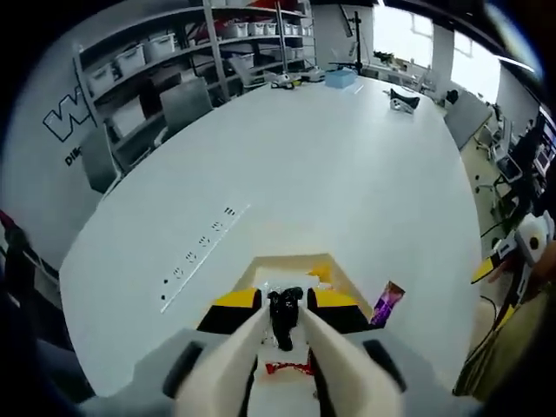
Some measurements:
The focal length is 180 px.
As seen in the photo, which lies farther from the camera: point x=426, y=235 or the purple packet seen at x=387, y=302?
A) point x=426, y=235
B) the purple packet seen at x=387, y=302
A
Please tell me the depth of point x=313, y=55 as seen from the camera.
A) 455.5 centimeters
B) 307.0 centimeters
B
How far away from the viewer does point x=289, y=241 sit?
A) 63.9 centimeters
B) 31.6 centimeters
B
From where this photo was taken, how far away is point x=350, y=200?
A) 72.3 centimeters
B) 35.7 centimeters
B
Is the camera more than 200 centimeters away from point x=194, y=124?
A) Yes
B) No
B
